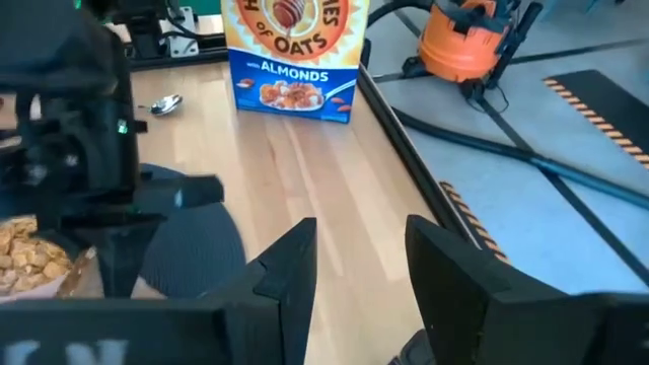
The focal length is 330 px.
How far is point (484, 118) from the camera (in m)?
1.914
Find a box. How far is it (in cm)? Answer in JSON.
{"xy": [294, 39], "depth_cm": 44.0}
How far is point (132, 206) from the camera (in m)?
0.206
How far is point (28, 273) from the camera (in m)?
0.350
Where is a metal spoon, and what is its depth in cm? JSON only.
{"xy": [167, 104], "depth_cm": 54.6}
